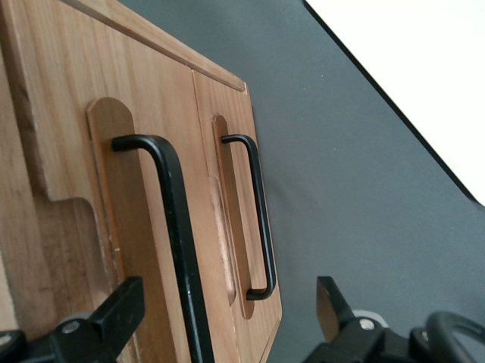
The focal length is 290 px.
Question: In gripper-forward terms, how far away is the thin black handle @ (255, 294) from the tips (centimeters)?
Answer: roughly 13.6 centimeters

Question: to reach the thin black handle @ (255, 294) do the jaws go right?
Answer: yes

